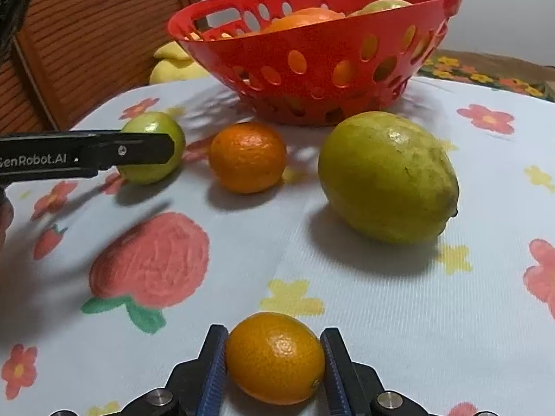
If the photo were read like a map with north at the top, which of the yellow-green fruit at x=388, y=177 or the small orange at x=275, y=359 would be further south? The small orange.
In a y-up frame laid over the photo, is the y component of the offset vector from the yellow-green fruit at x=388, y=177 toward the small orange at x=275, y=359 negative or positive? Negative.
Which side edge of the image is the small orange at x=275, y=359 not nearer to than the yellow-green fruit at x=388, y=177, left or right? Right.
